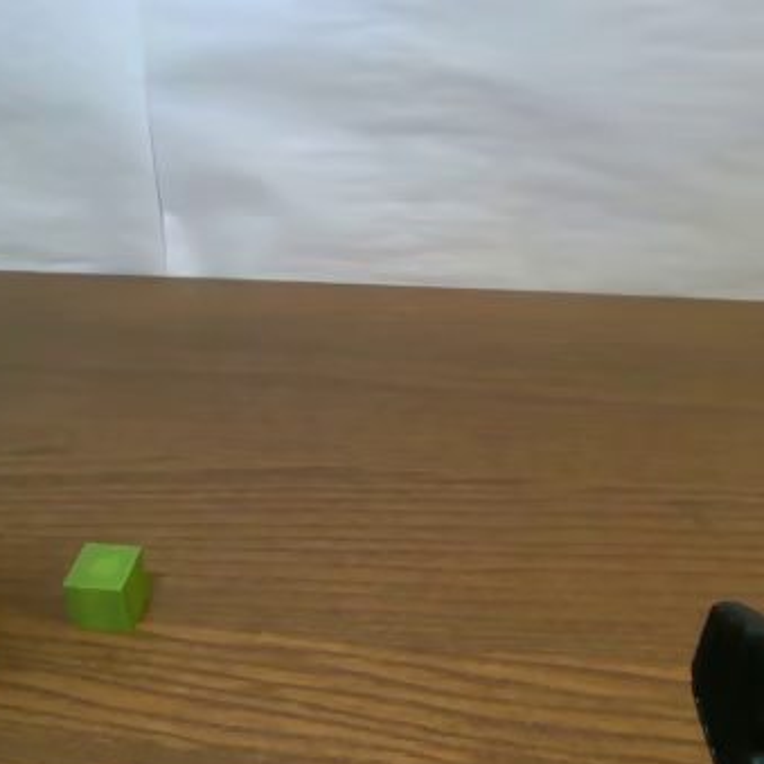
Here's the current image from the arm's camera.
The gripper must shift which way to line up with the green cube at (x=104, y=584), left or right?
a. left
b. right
a.
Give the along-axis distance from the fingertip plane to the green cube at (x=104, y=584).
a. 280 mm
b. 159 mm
b.
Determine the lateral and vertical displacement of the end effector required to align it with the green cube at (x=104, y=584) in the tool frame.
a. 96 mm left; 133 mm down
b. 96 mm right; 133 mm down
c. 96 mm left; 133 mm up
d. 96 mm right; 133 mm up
a.
